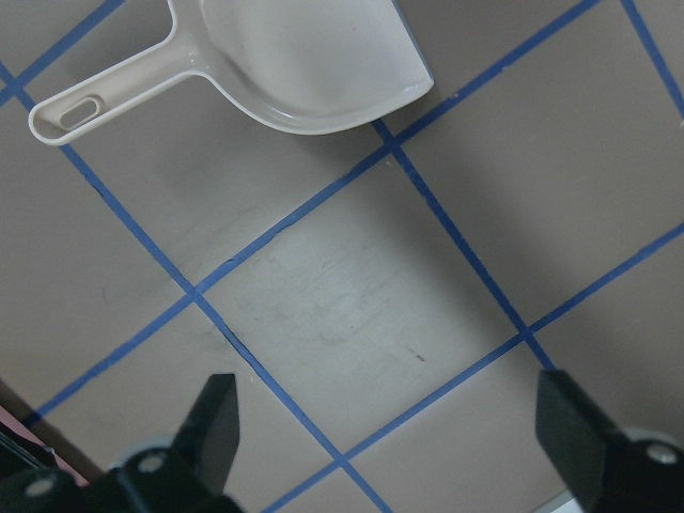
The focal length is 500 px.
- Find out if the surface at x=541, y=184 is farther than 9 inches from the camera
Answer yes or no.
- yes
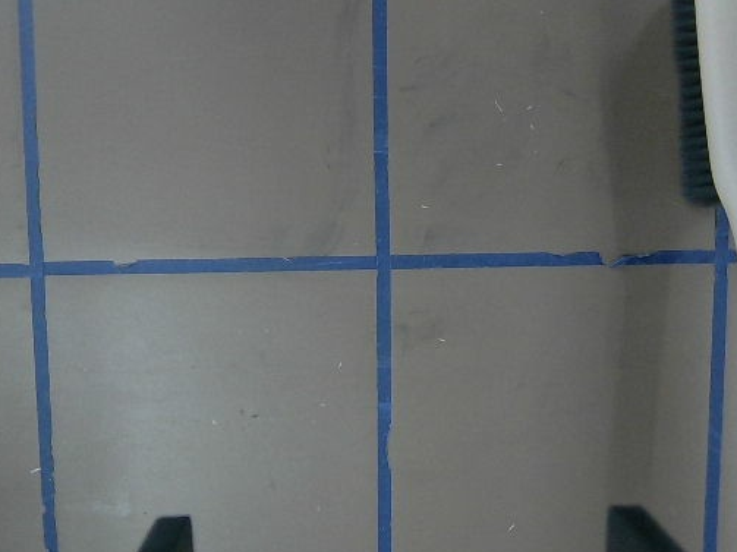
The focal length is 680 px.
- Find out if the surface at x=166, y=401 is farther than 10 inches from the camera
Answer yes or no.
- yes
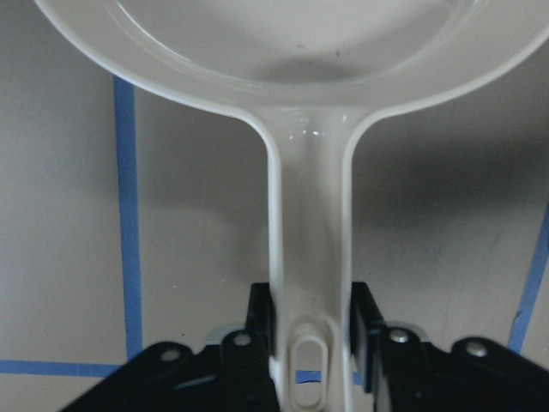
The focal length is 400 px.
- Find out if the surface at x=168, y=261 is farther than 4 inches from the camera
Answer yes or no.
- yes
